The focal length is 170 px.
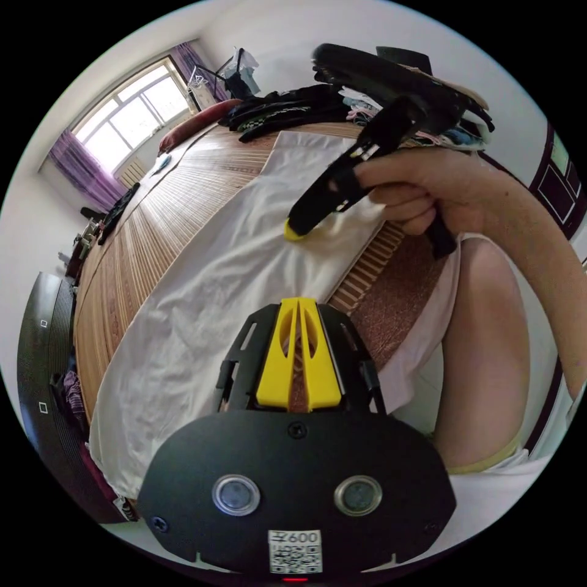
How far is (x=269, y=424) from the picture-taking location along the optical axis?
4.8 centimetres

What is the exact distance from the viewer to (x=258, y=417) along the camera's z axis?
4.9 cm
